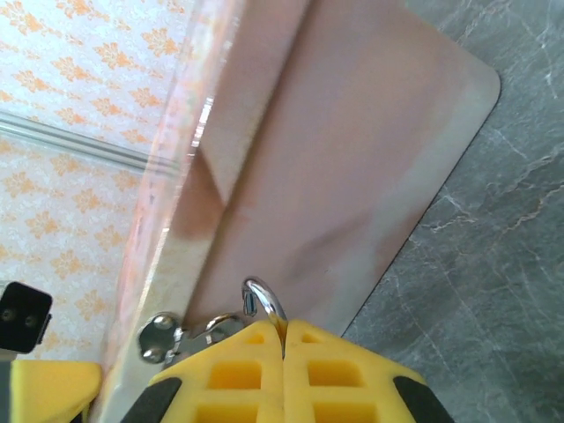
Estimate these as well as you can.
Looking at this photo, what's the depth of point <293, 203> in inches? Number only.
4.1
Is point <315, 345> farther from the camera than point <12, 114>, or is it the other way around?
point <12, 114>
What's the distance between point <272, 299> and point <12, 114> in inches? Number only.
33.6
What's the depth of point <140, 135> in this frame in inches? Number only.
29.3
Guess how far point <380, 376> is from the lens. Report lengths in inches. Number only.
2.5
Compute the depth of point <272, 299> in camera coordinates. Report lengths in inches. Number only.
3.7
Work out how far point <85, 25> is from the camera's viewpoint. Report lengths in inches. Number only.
19.9
